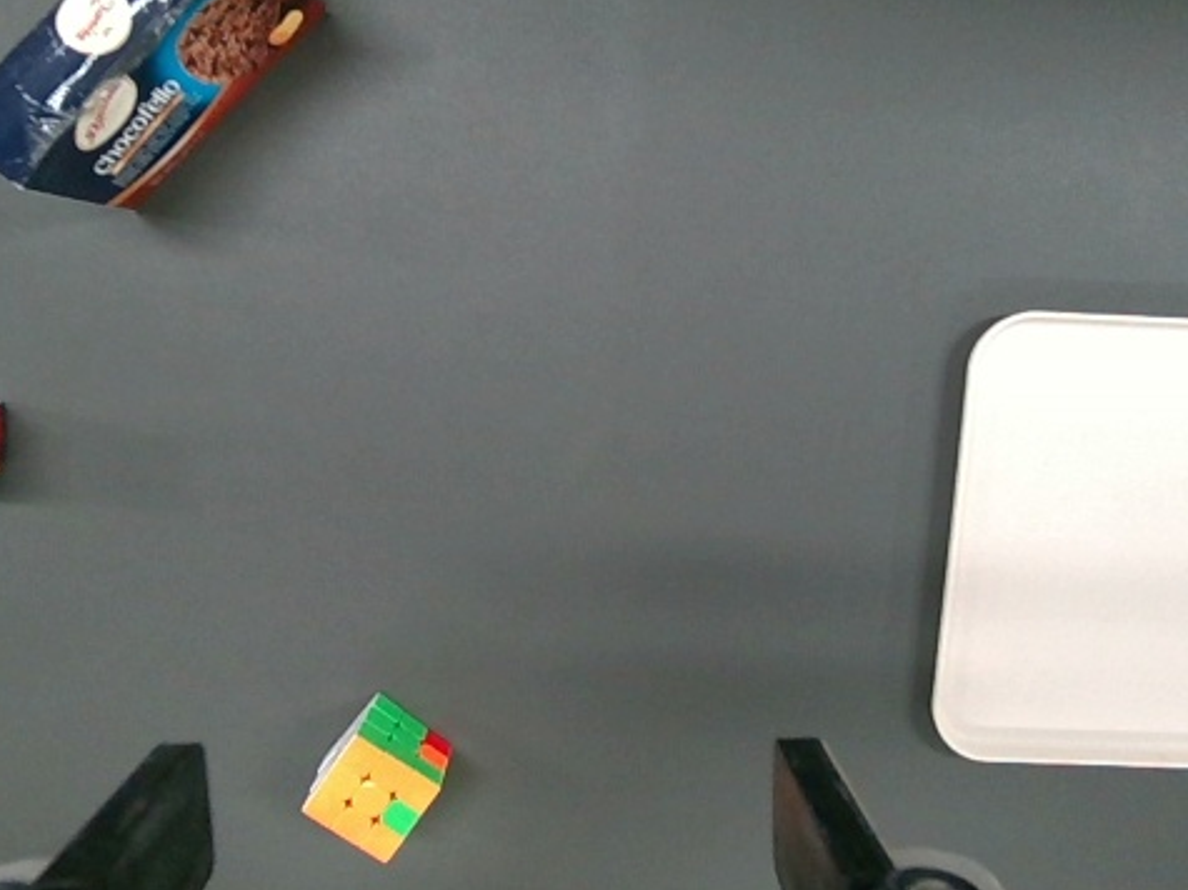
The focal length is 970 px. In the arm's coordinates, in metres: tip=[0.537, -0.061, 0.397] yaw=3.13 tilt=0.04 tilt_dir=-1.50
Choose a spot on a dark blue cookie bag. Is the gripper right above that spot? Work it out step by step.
Dark blue cookie bag: at (133, 66)
Where the gripper would land: (532, 437)
Gap right in the image ≈ -0.170 m
Gap up in the image ≈ 0.180 m
Image right, in the arm's axes = (cos(yaw), sin(yaw)) = (cos(3.13), sin(3.13)) = (-1.000, 0.012)
Image up, in the arm's axes = (-sin(yaw), cos(yaw)) = (-0.012, -1.000)
Move = gap right * image right + gap up * image up = -0.170 * (-1.000, 0.012) + 0.180 * (-0.012, -1.000) = (0.168, -0.182) m
Goal = tip + move = (0.537, -0.061) + (0.168, -0.182) = (0.705, -0.243) m
Length of the move = sqrt(0.168^2 + (-0.182)^2) = 0.248 m
Lined up (within 0.02 m)? 0.248 >= 0.02, so no
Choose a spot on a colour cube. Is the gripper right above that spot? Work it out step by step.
Colour cube: at (378, 773)
Where the gripper would land: (532, 437)
Gap right in the image ≈ -0.082 m
Gap up in the image ≈ -0.171 m
Image right, in the arm's axes = (cos(yaw), sin(yaw)) = (cos(3.13), sin(3.13)) = (-1.000, 0.012)
Image up, in the arm's axes = (-sin(yaw), cos(yaw)) = (-0.012, -1.000)
Move = gap right * image right + gap up * image up = -0.082 * (-1.000, 0.012) + (-0.171) * (-0.012, -1.000) = (0.084, 0.170) m
Goal = tip + move = (0.537, -0.061) + (0.084, 0.170) = (0.621, 0.109) m
Length of the move = sqrt(0.084^2 + 0.170^2) = 0.190 m
Lined up (within 0.02 m)? 0.190 >= 0.02, so no
